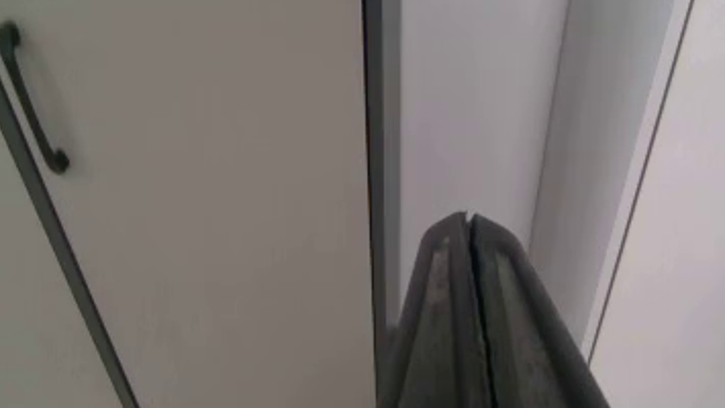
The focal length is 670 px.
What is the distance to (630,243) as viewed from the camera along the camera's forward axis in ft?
1.652

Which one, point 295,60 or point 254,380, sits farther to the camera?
point 254,380

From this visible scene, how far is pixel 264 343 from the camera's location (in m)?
0.596

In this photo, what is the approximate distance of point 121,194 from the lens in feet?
1.674

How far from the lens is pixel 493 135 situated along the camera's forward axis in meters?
0.779

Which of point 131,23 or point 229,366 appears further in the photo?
point 229,366

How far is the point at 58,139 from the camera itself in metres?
0.488

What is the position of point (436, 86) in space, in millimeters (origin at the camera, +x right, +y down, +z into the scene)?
(83, -129, 750)

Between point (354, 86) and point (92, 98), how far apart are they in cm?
17.6

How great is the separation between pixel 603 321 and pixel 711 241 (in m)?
0.113

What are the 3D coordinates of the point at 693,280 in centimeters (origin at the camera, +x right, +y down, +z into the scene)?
(26.8, 6.1, 51.6)

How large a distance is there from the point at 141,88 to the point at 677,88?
355mm

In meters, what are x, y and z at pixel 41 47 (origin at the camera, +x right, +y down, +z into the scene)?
(-0.204, -0.099, 0.451)

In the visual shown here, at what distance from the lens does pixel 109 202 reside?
51.5 centimetres

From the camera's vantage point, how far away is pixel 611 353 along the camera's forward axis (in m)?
0.575

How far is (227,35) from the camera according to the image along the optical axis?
0.437m

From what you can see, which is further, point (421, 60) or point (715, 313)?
point (421, 60)

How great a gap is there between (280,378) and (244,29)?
333 mm

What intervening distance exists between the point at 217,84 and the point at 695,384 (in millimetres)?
494

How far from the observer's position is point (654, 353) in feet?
1.871

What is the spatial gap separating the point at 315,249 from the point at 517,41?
1.133ft
